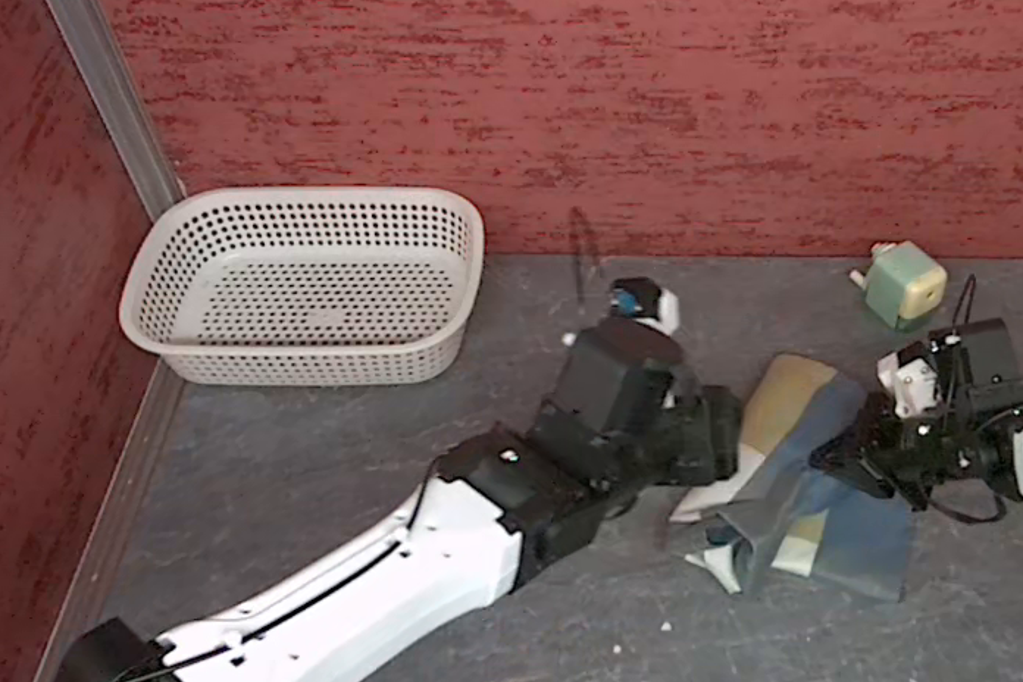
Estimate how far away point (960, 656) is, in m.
0.94
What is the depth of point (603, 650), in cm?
93.5
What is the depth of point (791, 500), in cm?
94.3
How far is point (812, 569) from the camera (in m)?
0.97
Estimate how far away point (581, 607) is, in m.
0.96
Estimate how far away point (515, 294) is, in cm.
121.0
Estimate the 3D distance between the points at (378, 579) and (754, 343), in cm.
70.1
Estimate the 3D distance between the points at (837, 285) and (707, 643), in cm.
46.8
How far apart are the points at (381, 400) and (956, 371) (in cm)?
58.9
